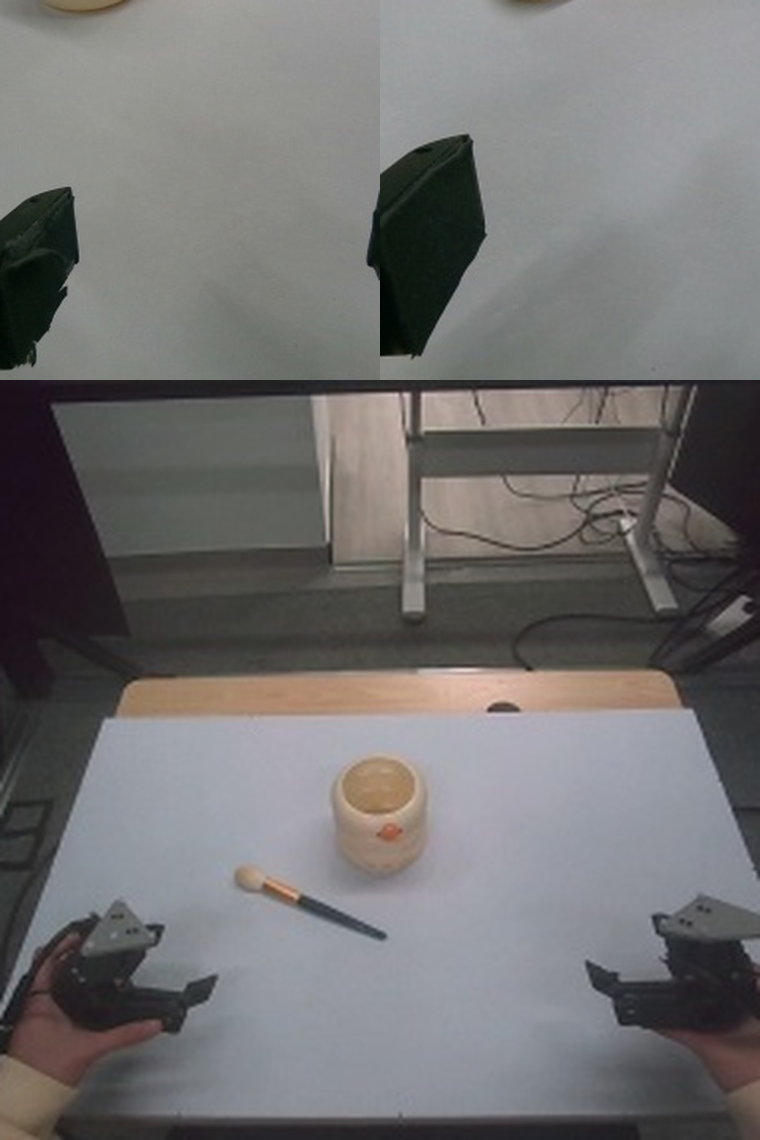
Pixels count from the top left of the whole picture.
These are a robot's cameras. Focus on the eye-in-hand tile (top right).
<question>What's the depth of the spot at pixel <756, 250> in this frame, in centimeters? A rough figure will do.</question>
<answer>13</answer>
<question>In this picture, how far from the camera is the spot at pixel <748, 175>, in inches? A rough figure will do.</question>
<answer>6</answer>
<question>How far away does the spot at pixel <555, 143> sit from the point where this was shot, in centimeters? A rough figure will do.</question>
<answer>15</answer>
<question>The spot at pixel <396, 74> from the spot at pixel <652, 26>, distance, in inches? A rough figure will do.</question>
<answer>4</answer>
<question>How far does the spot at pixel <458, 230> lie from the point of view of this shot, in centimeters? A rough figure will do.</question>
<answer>9</answer>
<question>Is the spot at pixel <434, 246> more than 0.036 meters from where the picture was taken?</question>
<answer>Yes</answer>
